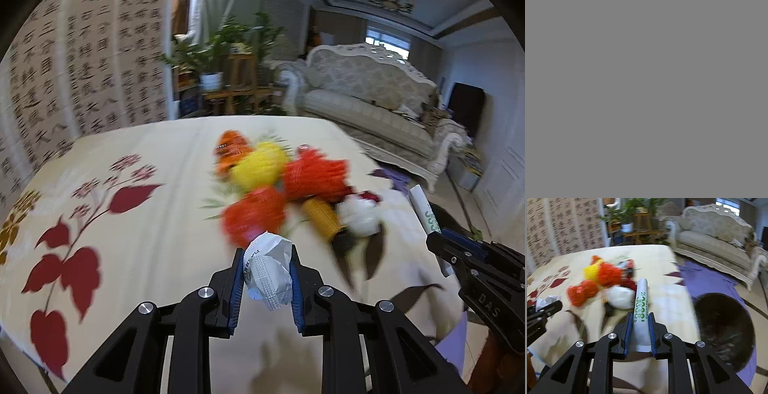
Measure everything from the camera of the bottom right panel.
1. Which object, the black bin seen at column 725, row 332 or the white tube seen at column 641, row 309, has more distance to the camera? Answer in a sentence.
Of the black bin seen at column 725, row 332 and the white tube seen at column 641, row 309, the more distant from the viewpoint is the black bin.
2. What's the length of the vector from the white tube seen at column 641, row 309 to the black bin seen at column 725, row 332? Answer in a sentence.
From the white tube seen at column 641, row 309 to the black bin seen at column 725, row 332 it is 40.1 centimeters.
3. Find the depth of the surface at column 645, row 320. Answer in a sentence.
The surface at column 645, row 320 is at a depth of 11.9 centimeters.
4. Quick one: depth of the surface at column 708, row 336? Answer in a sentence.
The z-distance from the camera to the surface at column 708, row 336 is 35.8 centimeters.
